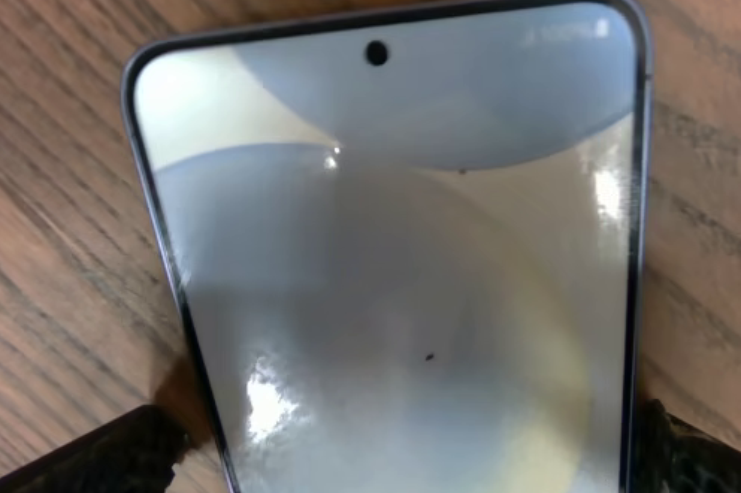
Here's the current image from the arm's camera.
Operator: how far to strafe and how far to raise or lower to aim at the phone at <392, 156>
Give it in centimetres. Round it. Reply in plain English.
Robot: To face the phone at <392, 156> head-on, the hand should translate 0 centimeters left and 5 centimeters up.
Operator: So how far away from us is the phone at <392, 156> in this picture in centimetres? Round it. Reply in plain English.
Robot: The phone at <392, 156> has a depth from the camera of 8 centimeters.
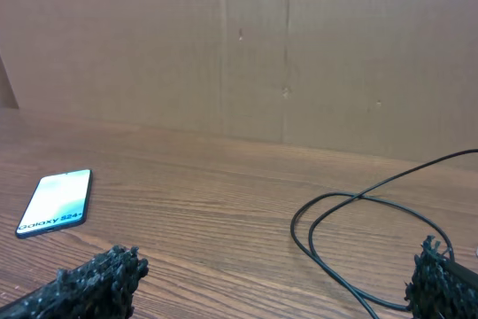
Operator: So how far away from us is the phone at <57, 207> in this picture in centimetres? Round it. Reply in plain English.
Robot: The phone at <57, 207> has a depth from the camera of 41 centimeters.
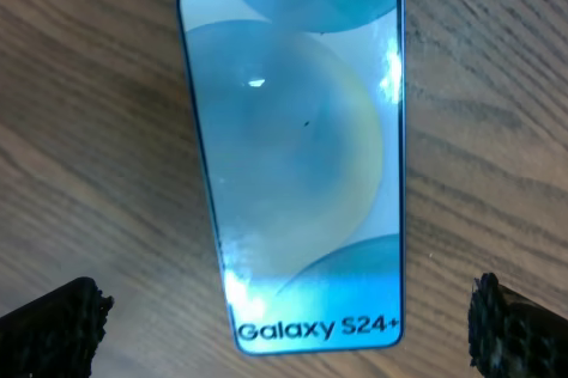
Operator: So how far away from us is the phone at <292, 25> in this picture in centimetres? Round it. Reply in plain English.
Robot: The phone at <292, 25> has a depth from the camera of 13 centimeters.
